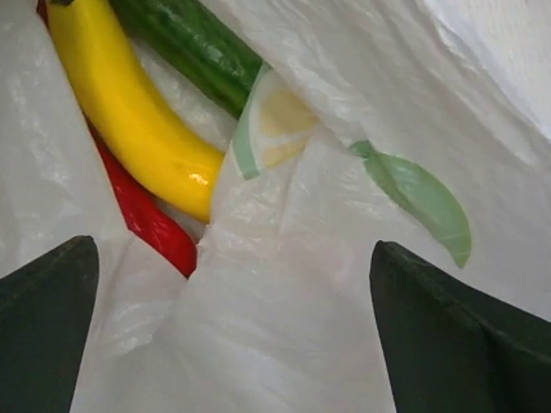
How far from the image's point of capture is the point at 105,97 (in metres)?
0.233

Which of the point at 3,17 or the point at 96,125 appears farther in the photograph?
the point at 96,125

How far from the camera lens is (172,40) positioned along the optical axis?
0.247m

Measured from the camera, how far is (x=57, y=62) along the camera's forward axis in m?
0.208

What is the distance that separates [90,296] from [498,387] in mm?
102

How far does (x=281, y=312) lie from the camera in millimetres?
221

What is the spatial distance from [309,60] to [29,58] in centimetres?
10.7

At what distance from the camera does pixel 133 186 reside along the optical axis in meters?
0.249

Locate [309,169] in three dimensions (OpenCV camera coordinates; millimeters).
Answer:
(12, -14, 212)

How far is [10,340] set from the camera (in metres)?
0.092

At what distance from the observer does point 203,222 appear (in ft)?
0.833

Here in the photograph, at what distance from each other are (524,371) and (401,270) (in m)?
0.052

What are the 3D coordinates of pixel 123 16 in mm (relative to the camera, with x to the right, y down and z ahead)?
(-70, -87, 249)

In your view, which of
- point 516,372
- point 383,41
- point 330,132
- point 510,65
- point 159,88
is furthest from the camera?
point 510,65

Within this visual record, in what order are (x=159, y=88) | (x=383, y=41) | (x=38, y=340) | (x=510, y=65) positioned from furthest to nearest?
(x=510, y=65) → (x=159, y=88) → (x=383, y=41) → (x=38, y=340)

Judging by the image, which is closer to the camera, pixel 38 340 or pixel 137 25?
pixel 38 340

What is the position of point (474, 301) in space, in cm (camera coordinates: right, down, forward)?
(3.5, 1.7, 10.2)

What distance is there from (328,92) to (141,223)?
10.2 centimetres

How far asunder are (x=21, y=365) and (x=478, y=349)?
0.076m

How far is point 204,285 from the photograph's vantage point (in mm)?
223

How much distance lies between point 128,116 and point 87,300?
0.378 feet

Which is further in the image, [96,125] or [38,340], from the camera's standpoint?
[96,125]

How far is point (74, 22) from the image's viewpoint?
22.8cm
